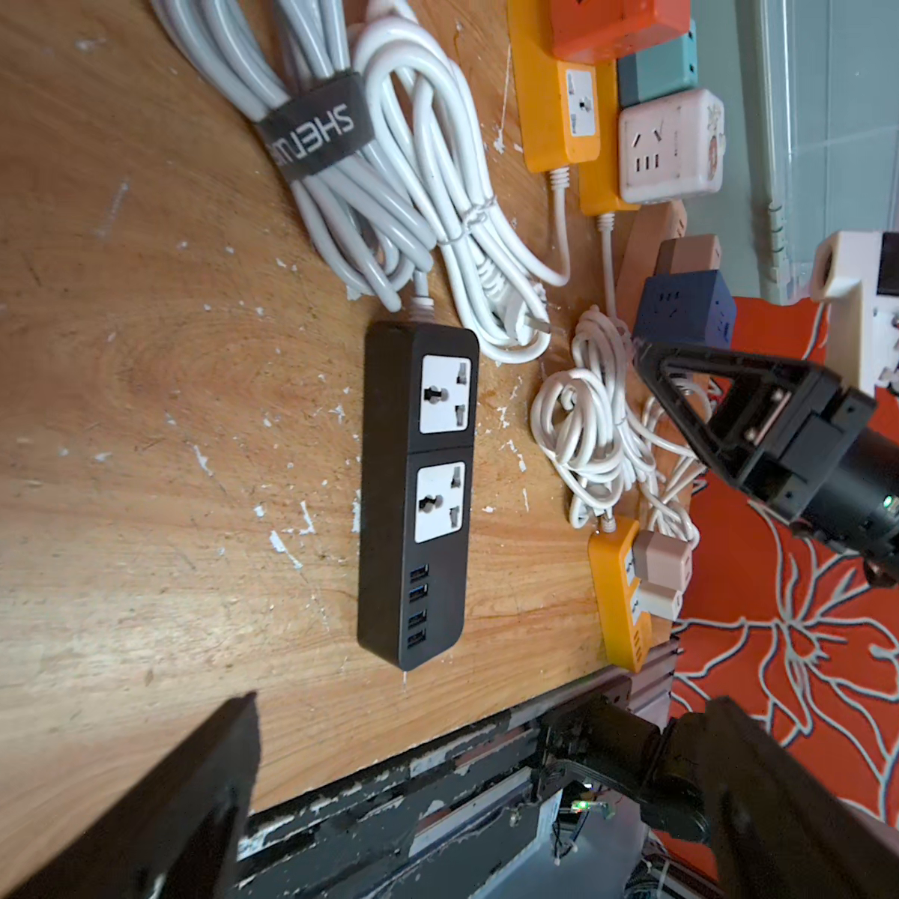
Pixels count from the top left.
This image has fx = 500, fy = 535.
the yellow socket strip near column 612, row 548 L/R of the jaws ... Right.
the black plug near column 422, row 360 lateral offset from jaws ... Left 2.2 cm.
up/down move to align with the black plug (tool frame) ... Up 1.4 cm.
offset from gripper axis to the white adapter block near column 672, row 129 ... Right 12.7 cm, up 10.6 cm.
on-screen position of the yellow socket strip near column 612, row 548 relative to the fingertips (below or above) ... Above.
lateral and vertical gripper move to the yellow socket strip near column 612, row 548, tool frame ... Right 12.2 cm, down 19.2 cm.
